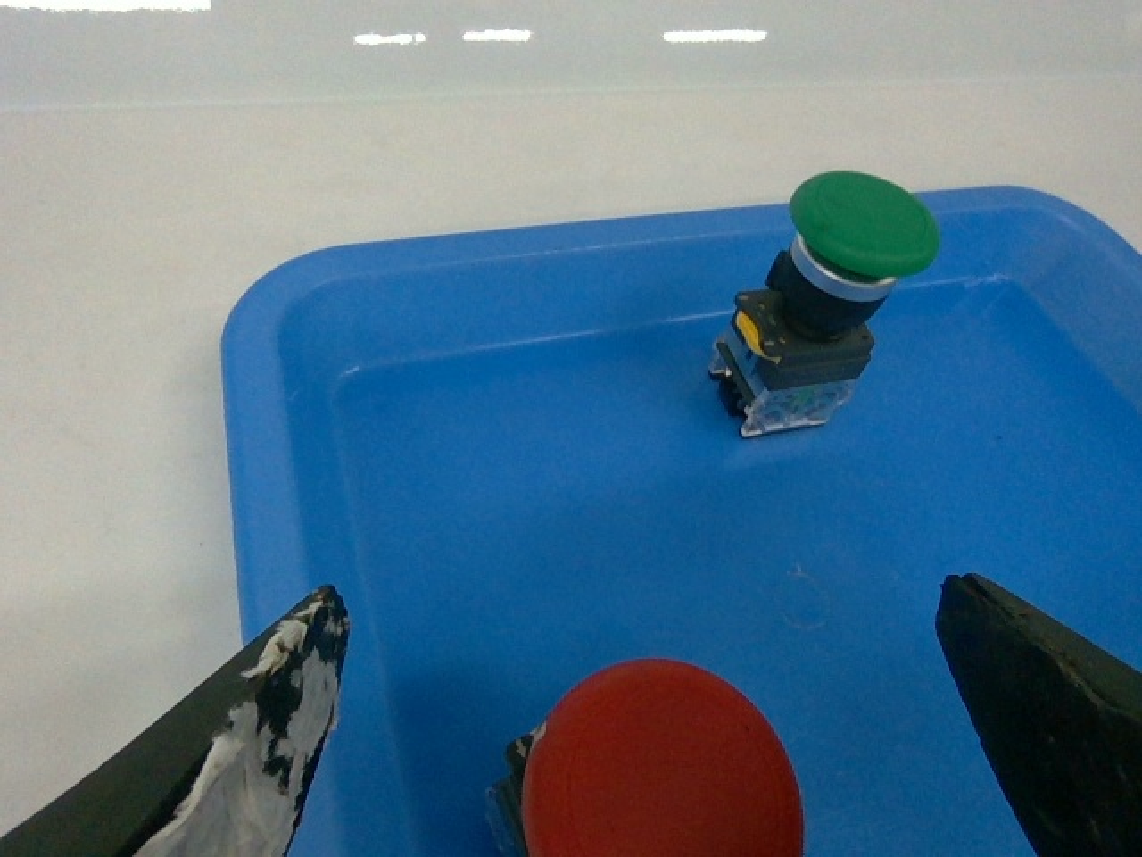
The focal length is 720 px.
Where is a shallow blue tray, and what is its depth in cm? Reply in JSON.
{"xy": [486, 441], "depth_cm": 21.3}
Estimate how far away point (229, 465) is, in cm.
16.3
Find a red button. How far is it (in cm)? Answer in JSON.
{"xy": [652, 763], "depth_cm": 9.8}
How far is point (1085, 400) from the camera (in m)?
0.269
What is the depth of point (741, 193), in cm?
31.6
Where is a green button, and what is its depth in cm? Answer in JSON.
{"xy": [862, 224], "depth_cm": 17.6}
